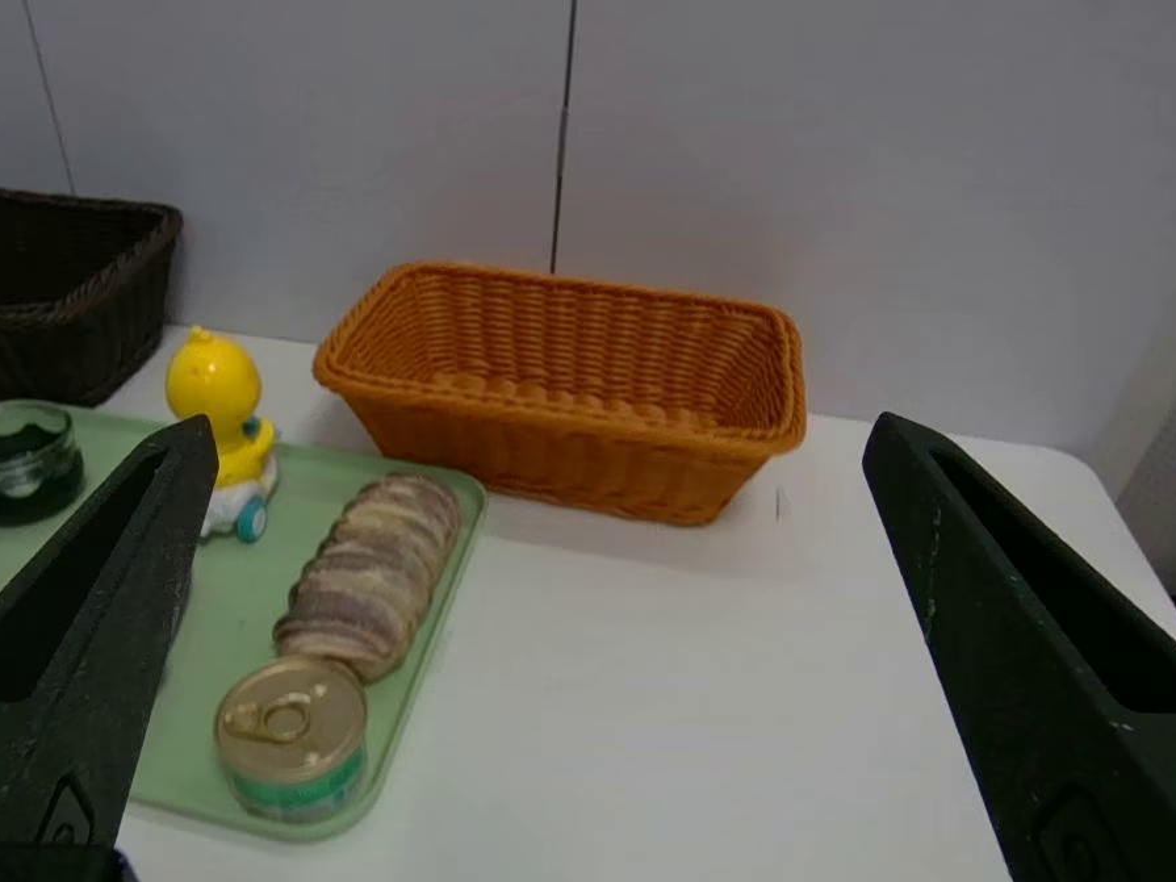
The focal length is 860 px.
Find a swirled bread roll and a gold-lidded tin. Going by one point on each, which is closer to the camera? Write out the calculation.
Swirled bread roll: pixel (360, 593), depth ≈ 42.1 cm
Gold-lidded tin: pixel (291, 718), depth ≈ 36.4 cm
Compare the depths: 36.4 < 42.1
Answer: gold-lidded tin
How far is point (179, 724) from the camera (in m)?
0.40
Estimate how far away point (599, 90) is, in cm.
56.0
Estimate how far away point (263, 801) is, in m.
0.35
